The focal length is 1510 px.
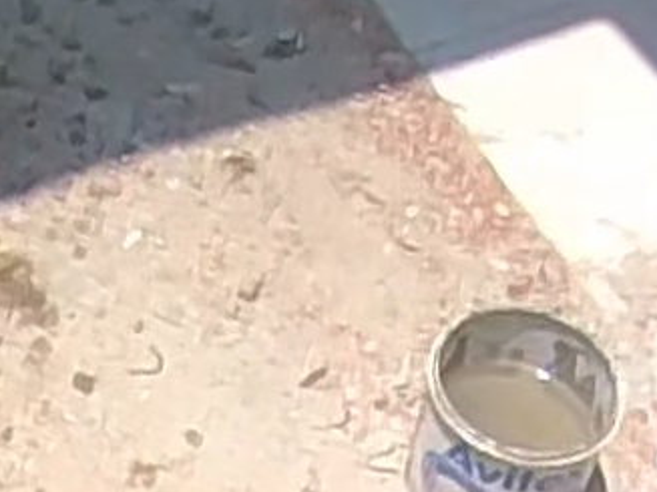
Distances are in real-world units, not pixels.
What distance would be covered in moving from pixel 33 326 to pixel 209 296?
207mm

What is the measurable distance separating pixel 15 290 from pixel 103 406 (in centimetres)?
18.0

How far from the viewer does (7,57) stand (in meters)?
1.900

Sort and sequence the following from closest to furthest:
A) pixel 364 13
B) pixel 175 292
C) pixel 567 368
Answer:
pixel 567 368, pixel 175 292, pixel 364 13

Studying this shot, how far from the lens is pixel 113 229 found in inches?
68.88

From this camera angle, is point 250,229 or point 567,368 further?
point 250,229

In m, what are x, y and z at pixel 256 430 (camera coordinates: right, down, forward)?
(-0.076, 0.193, 1.582)

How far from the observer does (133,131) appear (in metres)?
1.816

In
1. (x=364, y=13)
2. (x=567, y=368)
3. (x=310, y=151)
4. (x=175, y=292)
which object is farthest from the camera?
(x=364, y=13)

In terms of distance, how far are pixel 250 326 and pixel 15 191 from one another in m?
0.328

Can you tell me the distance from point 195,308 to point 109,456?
0.745ft

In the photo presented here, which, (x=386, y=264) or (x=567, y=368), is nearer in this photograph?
(x=567, y=368)

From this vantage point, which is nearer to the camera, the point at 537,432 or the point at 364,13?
the point at 537,432

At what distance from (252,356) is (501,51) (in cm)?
65.3

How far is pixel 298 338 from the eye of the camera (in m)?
1.673

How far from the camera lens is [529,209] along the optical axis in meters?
1.841

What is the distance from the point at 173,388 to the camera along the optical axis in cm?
159.7

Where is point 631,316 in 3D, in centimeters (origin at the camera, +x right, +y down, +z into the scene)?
(34.1, 8.0, 175.1)

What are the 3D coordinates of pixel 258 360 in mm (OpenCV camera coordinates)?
(-77, 125, 1650)

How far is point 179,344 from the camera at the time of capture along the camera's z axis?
1.643 m

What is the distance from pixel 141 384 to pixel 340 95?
1.784 feet

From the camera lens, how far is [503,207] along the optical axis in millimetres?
1859

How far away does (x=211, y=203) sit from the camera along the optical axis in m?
1.809
